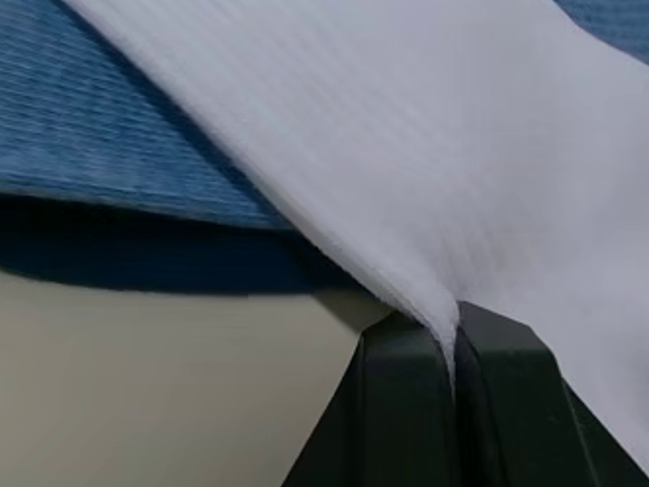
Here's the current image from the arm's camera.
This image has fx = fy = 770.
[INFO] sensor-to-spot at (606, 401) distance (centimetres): 9.9
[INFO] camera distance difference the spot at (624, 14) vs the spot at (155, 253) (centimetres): 5.5
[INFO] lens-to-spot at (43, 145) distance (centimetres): 8.9
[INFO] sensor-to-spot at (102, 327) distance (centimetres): 9.3
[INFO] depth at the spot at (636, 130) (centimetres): 12.5
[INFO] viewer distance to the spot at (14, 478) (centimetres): 8.3
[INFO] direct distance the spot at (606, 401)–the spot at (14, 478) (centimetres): 7.2
